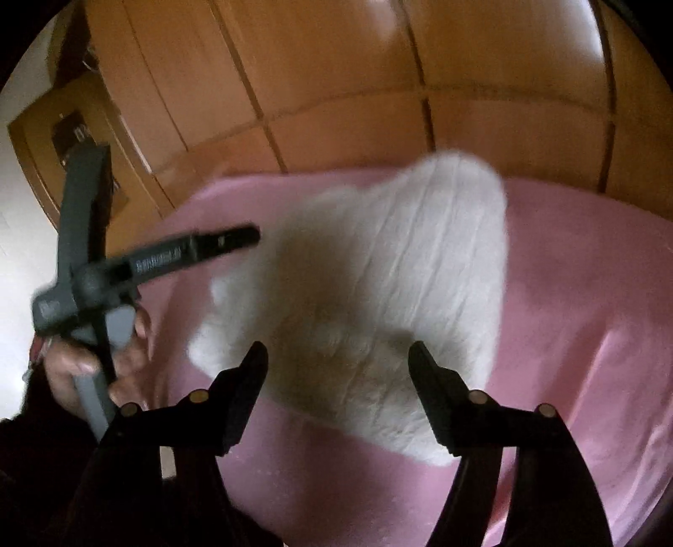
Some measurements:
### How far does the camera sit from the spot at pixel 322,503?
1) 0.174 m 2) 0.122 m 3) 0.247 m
2

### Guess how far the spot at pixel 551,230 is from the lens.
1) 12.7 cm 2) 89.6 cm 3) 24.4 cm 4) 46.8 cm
3

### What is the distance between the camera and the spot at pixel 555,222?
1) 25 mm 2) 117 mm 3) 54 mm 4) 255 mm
4

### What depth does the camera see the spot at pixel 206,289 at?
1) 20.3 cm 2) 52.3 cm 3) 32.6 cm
3

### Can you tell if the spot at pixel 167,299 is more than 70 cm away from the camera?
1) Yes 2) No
2

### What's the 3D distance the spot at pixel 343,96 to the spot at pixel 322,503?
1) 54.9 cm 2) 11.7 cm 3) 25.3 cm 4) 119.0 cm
1

